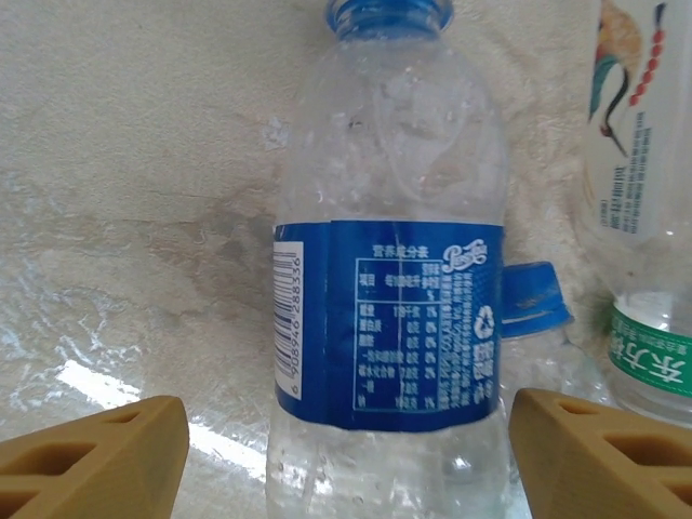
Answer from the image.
Operator: If a robot cleared objects in order of distance from the camera, nearest first, would the blue-capped bottle located at x=395, y=332 be cleared before the white bottle located at x=635, y=208?
Robot: yes
Operator: Would nudging the white bottle located at x=635, y=208 a little to the right in the camera's view make the gap between the white bottle located at x=635, y=208 and the gripper larger or smaller?
Robot: larger
Operator: If the blue-capped bottle located at x=395, y=332 and the white bottle located at x=635, y=208 were slid sideways until both sat on one line of sight from the camera, which would be hidden behind the other, the white bottle located at x=635, y=208 or the blue-capped bottle located at x=395, y=332?
Robot: the white bottle
Operator: For a person facing the camera, which one is on their left, the blue-capped bottle located at x=395, y=332 or the white bottle located at x=635, y=208?
Robot: the white bottle
